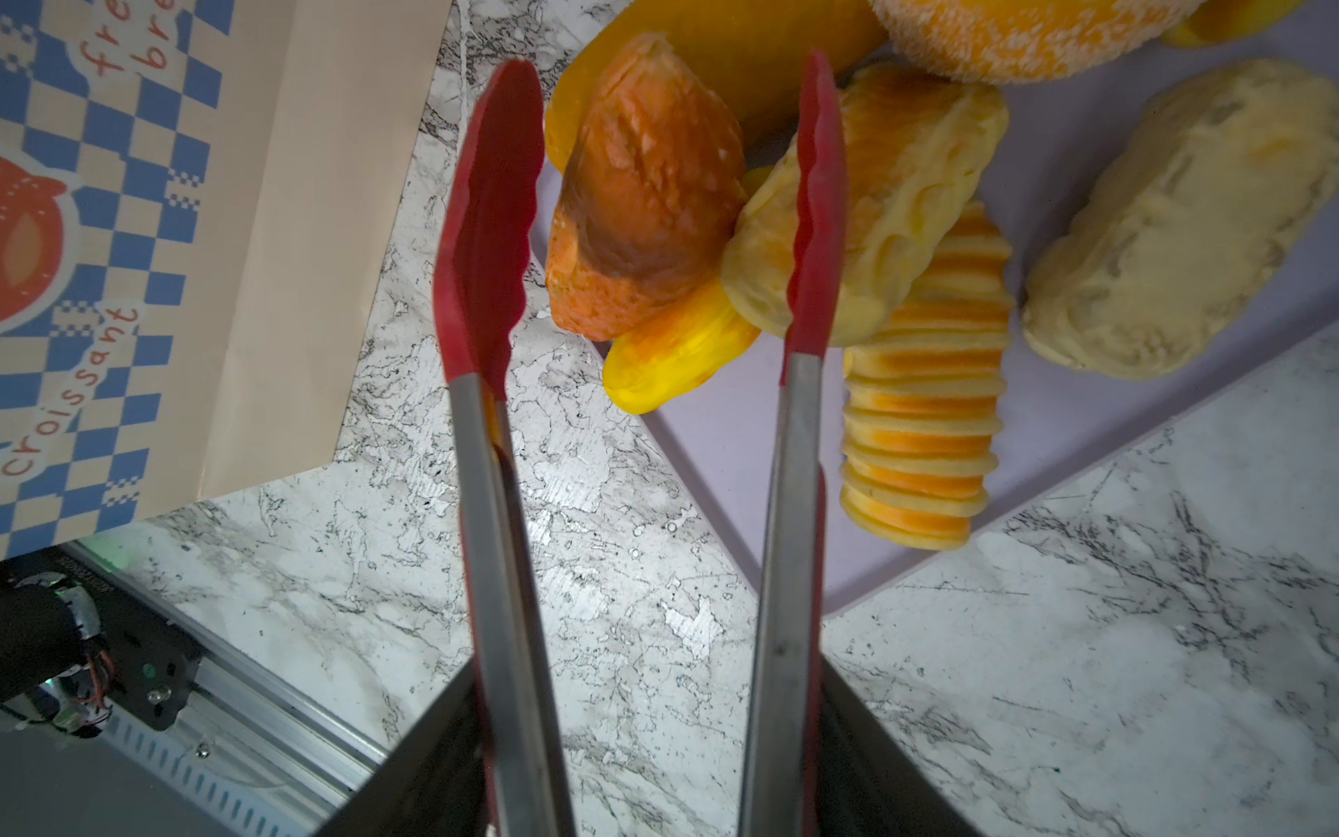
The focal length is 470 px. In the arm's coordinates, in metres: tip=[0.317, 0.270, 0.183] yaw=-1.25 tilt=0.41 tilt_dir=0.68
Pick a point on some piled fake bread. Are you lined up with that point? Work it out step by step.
Piled fake bread: pixel (646, 196)
Spot straight below the gripper: (689, 476)
Error right in the image ≈ -0.006 m
Error up in the image ≈ 0.099 m
Image right, in the arm's axes = (cos(yaw), sin(yaw)) = (cos(-1.25), sin(-1.25)) = (0.315, -0.949)
Image up, in the arm's axes = (-sin(yaw), cos(yaw)) = (0.949, 0.315)
Move = error right * image right + error up * image up = -0.006 * (0.315, -0.949) + 0.099 * (0.949, 0.315) = (0.092, 0.037) m
New position = tip + move = (0.317, 0.270) + (0.092, 0.037) = (0.409, 0.307) m
Distance to move = sqrt(0.092^2 + 0.037^2) = 0.099 m
Lined up (within 0.02 m)? 0.099 >= 0.02, so no
